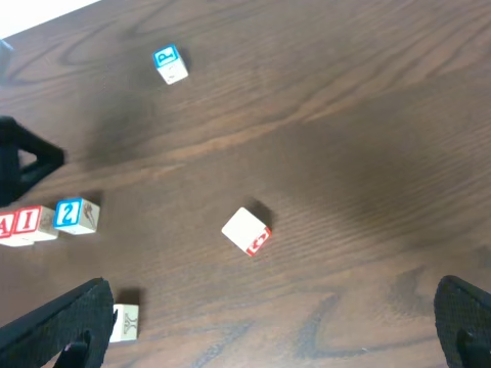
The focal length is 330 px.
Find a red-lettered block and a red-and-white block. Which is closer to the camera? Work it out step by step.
Red-lettered block: pixel (2, 236), depth ≈ 34.4 cm
Red-and-white block: pixel (246, 230), depth ≈ 30.0 cm
Compare the depths: 30.0 < 34.4
Closer to the camera: red-and-white block
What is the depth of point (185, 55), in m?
0.442
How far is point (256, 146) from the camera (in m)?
0.366
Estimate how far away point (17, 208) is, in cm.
39.6
